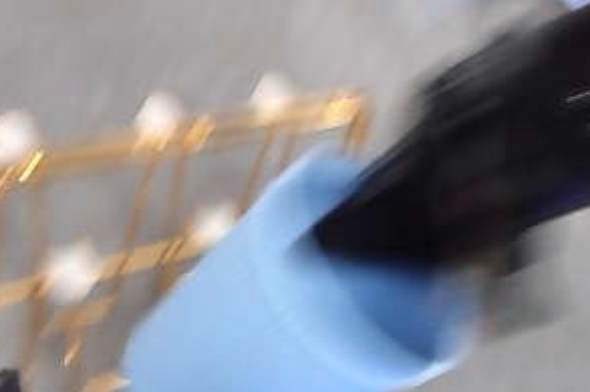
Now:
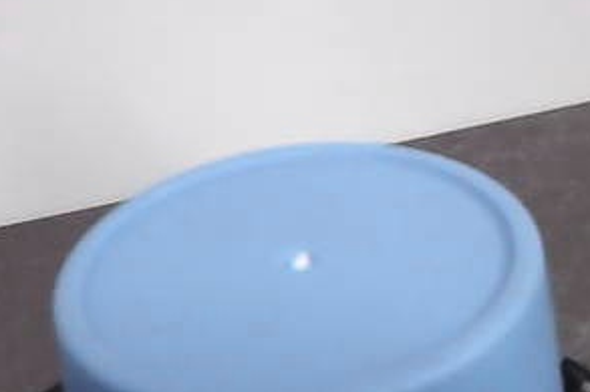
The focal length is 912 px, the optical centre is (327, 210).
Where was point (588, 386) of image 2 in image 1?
on the gripper
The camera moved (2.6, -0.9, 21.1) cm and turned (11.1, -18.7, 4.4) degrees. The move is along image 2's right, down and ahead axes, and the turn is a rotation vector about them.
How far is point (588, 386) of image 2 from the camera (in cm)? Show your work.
In image 1: it moves with the camera, so can't triangulate
Depth by eye ≈ 12.0 cm
